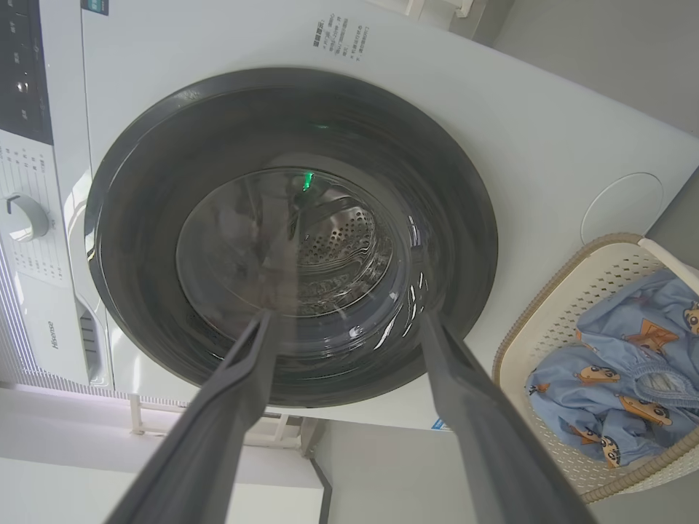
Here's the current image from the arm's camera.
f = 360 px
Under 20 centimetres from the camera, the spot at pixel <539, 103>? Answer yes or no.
no
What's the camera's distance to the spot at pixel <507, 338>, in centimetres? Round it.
52 centimetres.
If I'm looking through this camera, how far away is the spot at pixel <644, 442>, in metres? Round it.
Roughly 0.37 metres.
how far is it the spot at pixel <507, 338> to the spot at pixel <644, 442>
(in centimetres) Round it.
20 centimetres
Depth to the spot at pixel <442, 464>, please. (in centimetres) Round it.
Depth: 84 centimetres.
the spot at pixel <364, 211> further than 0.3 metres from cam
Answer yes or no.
yes
